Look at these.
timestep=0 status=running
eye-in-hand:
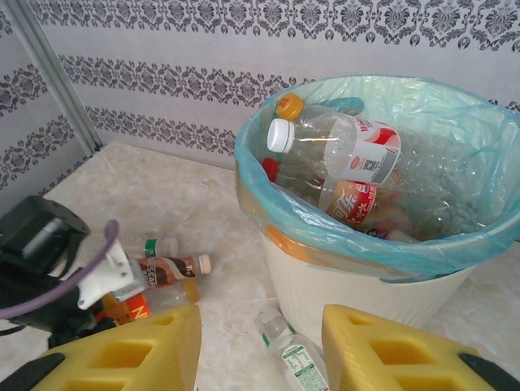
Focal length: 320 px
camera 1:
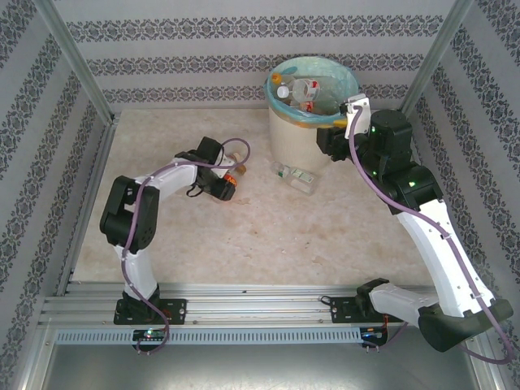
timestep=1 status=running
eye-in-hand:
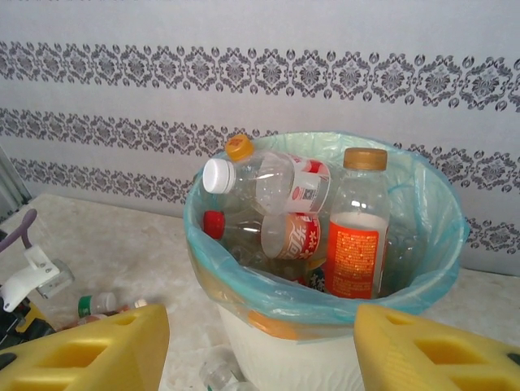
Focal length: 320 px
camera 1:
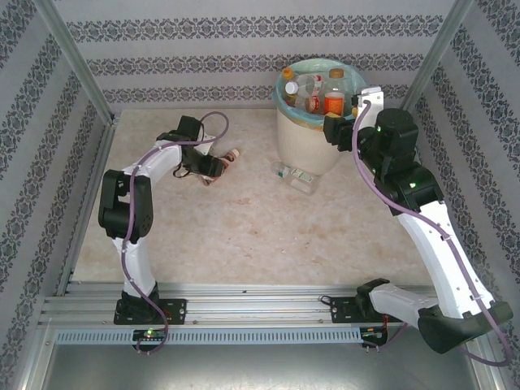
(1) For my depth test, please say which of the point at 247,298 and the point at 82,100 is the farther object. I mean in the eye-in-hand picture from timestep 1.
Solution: The point at 82,100
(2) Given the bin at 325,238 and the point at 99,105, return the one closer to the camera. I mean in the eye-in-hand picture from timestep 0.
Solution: The bin at 325,238
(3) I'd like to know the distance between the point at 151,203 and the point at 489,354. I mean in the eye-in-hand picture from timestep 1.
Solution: Approximately 29.8 in
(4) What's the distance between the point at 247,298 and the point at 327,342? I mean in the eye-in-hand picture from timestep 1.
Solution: Approximately 3.0 in
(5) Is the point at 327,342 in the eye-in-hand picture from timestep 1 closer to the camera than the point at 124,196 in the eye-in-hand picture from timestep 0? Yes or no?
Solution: Yes
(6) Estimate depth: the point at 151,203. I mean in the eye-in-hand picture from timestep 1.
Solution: Approximately 29.8 in
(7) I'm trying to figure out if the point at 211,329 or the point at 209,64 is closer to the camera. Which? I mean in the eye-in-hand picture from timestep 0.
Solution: The point at 211,329
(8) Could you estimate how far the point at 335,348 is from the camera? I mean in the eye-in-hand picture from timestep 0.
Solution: Approximately 3.1 in
